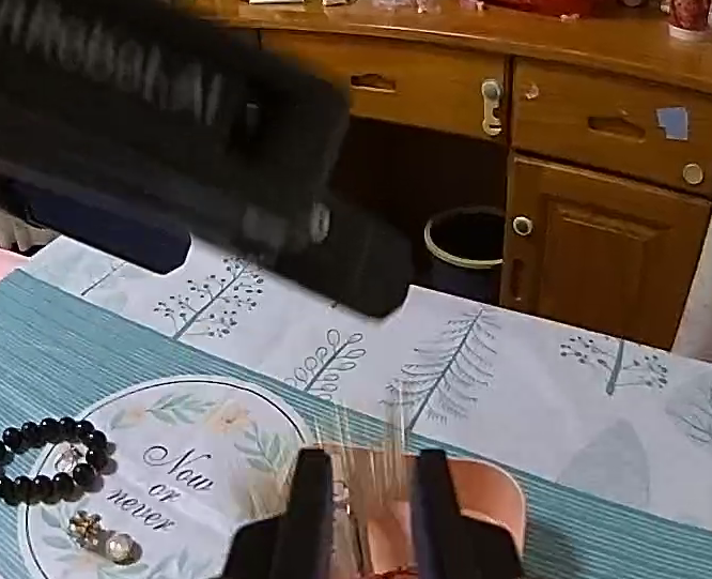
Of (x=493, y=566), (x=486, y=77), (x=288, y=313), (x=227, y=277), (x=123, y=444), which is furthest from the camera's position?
(x=486, y=77)

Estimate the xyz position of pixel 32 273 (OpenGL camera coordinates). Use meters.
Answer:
(-0.330, 0.017, -0.611)

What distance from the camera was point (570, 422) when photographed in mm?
412

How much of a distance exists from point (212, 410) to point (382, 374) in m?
0.123

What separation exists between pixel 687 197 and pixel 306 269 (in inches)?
36.28

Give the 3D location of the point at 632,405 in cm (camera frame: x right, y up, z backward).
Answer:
(18.9, -7.9, -41.7)

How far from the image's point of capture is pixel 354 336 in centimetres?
49.8

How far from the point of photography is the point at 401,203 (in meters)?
1.632

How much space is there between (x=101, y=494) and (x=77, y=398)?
101 millimetres

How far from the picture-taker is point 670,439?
1.274 ft

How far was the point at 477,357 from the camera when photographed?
1.536 ft

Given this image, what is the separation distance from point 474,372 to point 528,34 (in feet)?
2.248

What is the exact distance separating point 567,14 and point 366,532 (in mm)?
997

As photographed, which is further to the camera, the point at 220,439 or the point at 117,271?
the point at 117,271

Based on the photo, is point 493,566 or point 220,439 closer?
point 493,566

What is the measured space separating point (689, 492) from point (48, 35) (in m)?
0.406

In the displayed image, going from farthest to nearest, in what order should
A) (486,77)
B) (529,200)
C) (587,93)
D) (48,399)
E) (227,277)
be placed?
(529,200)
(486,77)
(587,93)
(227,277)
(48,399)

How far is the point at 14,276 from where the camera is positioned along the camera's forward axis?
610 mm

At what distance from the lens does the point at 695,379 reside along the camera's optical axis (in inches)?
16.91

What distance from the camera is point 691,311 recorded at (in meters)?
0.645

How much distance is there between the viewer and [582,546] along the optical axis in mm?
336

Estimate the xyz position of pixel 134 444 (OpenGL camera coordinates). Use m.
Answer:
(-0.152, -0.106, -0.423)

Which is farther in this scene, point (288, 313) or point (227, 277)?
point (227, 277)
